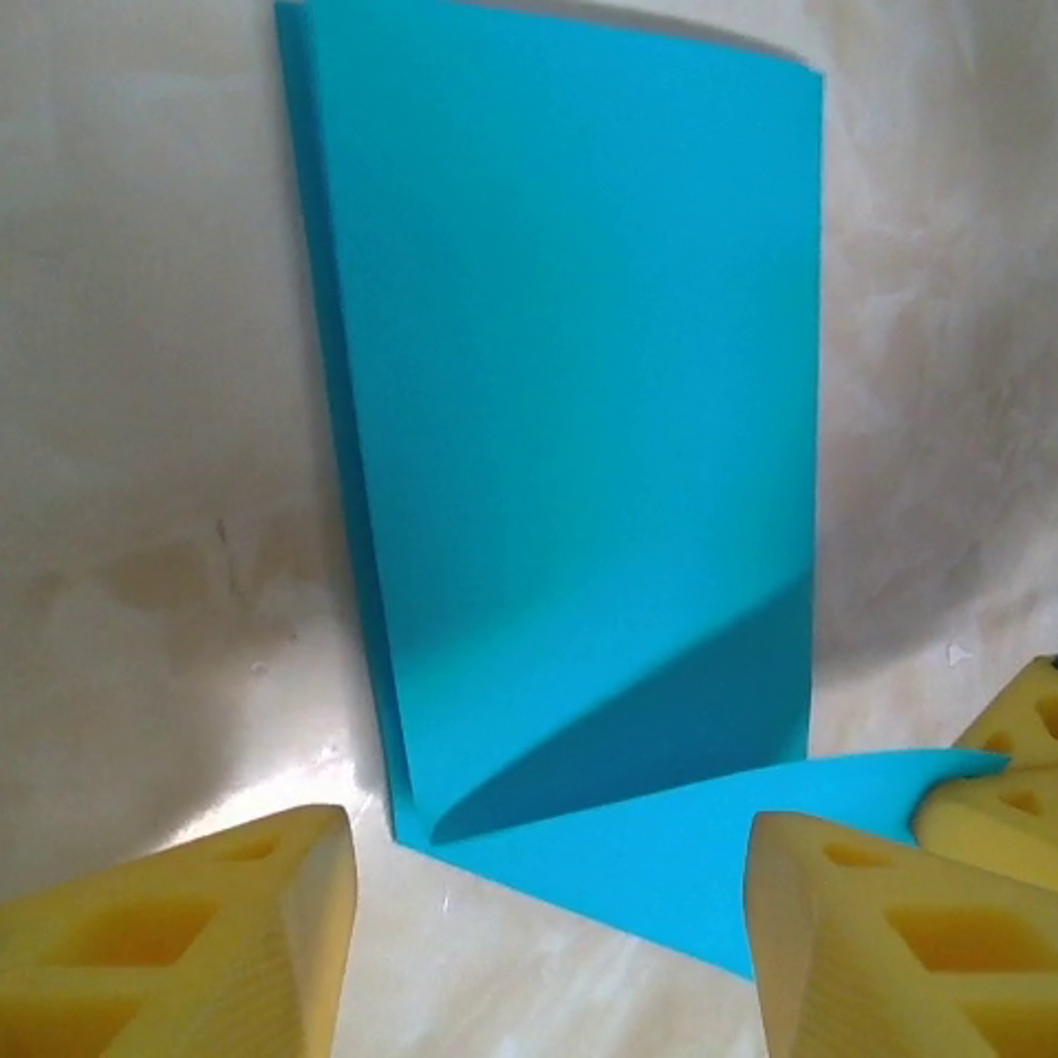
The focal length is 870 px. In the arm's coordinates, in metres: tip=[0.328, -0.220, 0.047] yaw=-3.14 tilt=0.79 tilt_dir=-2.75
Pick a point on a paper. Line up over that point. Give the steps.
Paper: pixel (580, 397)
Spot straight below the gripper: (401, 766)
Gap right in the picture ≈ 0.029 m
Gap up in the picture ≈ 0.048 m
Picture right, in the arm's axes = (cos(yaw), sin(yaw)) = (cos(-3.14), sin(-3.14)) = (-1.000, -0.002)
Picture up, in the arm's axes = (-sin(yaw), cos(yaw)) = (0.002, -1.000)
Move = gap right × picture right + gap up × picture up = 0.029 × (-1.000, -0.002) + 0.048 × (0.002, -1.000) = (-0.029, -0.048) m
Goal = tip + move = (0.328, -0.220) + (-0.029, -0.048) = (0.299, -0.268) m
Distance to move = √((-0.029)² + (-0.048)²) = 0.056 m
Lined up before the move (within 0.02 m)? 0.056 ≥ 0.02, so no
